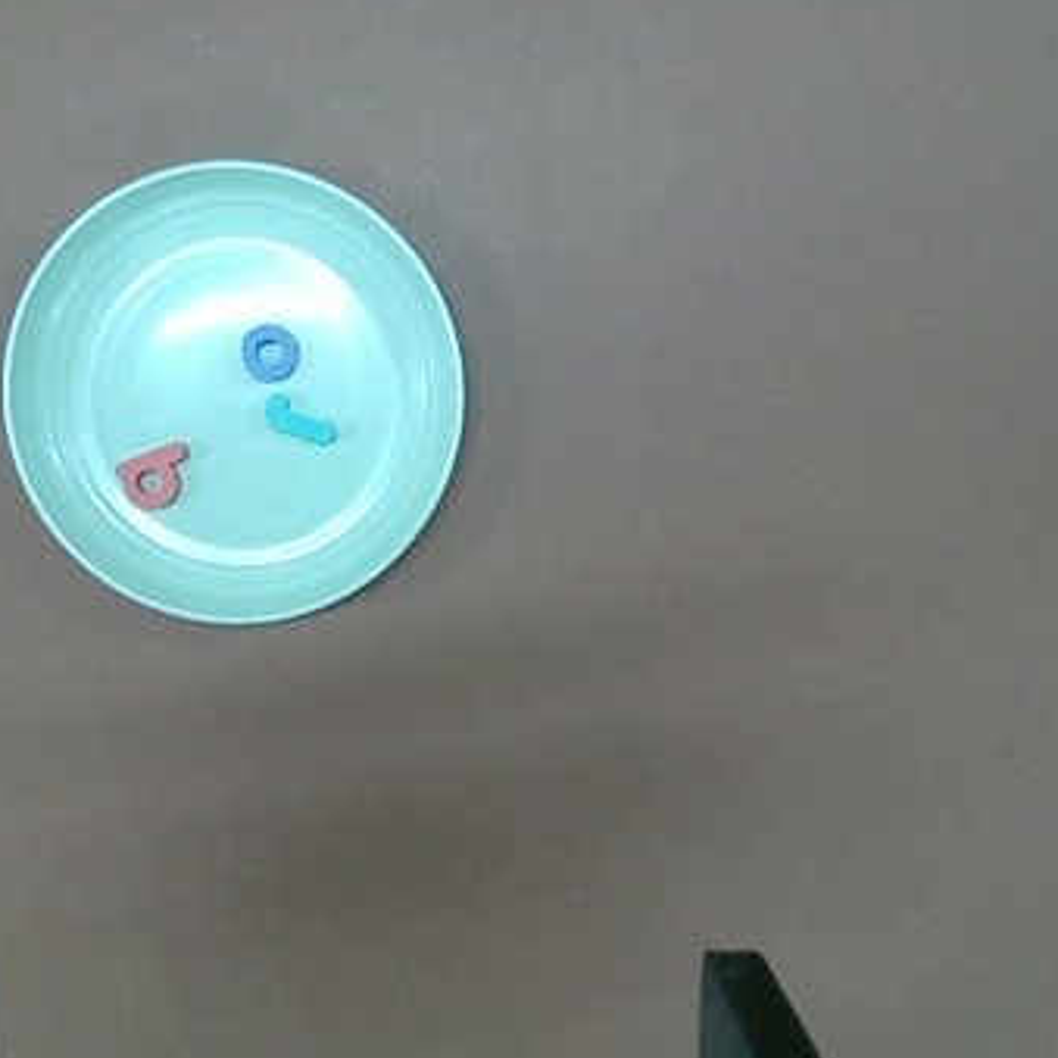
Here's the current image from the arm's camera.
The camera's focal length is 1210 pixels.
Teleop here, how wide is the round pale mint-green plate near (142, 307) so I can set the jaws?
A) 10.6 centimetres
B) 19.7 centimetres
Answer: B)
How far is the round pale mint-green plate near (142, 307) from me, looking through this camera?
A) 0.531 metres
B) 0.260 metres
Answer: A)
